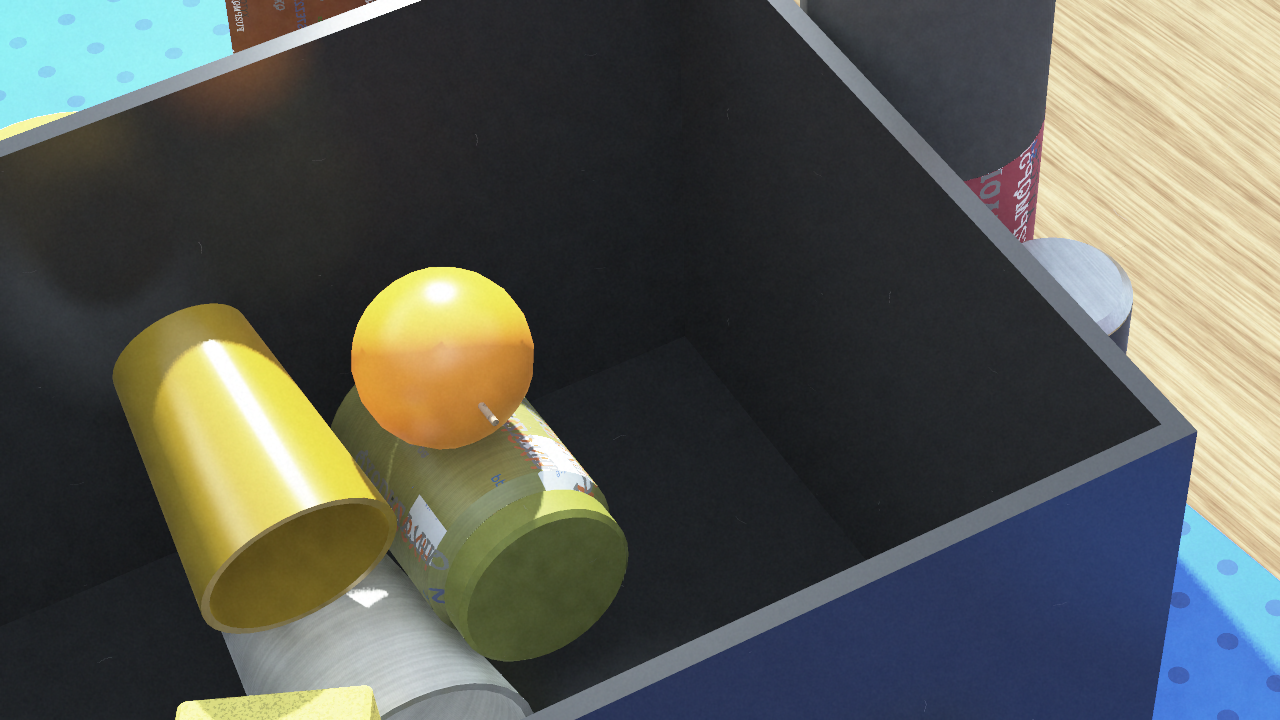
(1) What depth would a depth sensor at the camera report for the cup at pixel (247, 473) in inches?
Solution: 40.3 in
(2) How far does the spot at (326, 702) lie from the point of view of this shot in inches?
Solution: 39.8 in
(3) distance the cup at pixel (247, 473) and the jar at pixel (496, 530)
Use inches.
Solution: 3.3 in
(4) How far into the scene is the jar at pixel (496, 530), counting from the camera in inches?
Solution: 41.1 in
(5) For this image, is the spot at (252, 234) less than 20 in away from the camera? (Y/N)
Solution: N
(6) please estimate depth for the spot at (856, 553)
Use inches.
Solution: 46.8 in
